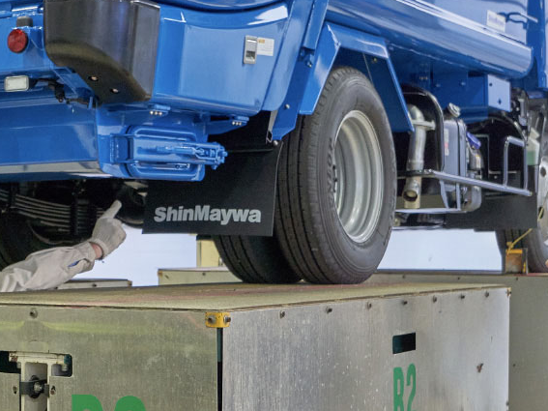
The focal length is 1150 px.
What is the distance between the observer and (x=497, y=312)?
457cm

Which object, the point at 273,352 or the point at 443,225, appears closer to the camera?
the point at 273,352

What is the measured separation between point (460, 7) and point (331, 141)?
4.13ft

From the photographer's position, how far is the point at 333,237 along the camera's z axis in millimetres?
4183

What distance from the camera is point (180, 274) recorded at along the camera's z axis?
7178 millimetres

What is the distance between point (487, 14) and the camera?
5326 millimetres

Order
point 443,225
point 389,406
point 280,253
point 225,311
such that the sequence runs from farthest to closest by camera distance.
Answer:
point 443,225 > point 280,253 > point 389,406 > point 225,311

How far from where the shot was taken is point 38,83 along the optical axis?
3208 millimetres

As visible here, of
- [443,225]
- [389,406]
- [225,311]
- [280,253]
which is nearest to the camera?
[225,311]

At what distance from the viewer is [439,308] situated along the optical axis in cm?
402

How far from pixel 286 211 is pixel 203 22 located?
3.04ft

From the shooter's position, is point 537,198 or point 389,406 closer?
point 389,406

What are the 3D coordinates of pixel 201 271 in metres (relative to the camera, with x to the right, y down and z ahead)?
(-0.45, 0.41, 7.12)

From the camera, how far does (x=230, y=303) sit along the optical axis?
9.61ft

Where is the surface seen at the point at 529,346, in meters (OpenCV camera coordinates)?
(1.37, 0.76, 6.28)

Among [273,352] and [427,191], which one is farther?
[427,191]

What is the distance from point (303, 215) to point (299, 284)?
1.30ft

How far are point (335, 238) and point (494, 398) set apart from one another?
0.94 metres

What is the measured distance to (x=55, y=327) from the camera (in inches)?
112

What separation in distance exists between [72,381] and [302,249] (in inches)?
58.3

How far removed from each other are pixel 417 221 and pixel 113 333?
11.3 ft

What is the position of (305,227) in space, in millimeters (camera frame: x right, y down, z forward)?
(111, 78, 4058)

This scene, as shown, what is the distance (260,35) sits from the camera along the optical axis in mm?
3558
